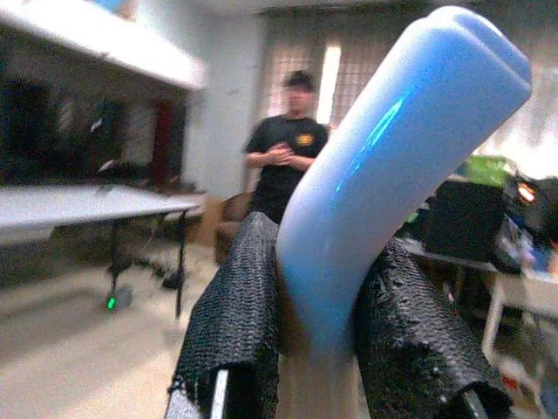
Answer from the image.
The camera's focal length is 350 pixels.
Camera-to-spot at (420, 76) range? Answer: It's about 2.5 in away.
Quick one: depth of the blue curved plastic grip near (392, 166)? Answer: It's 2.6 in away.
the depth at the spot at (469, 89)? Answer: The depth is 2.5 in.
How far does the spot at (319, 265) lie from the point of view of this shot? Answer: 2.8 in or so.
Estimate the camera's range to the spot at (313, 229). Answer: The spot at (313, 229) sits about 2.8 in away.
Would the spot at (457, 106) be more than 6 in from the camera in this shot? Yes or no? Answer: No
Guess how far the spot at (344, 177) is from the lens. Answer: Around 2.7 in.
